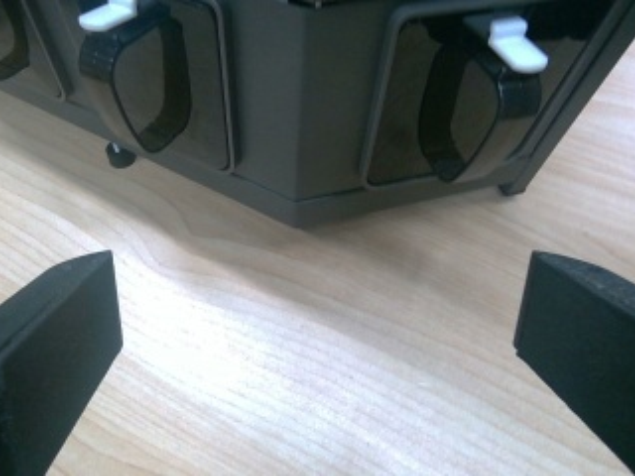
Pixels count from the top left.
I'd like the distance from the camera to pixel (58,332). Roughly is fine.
About 7 centimetres.
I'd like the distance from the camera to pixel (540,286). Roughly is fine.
About 9 centimetres.
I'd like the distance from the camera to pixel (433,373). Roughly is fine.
About 20 centimetres.
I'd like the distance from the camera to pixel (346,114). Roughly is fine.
About 16 centimetres.
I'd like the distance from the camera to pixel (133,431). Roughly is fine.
About 18 centimetres.
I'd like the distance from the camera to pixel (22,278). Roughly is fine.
About 21 centimetres.
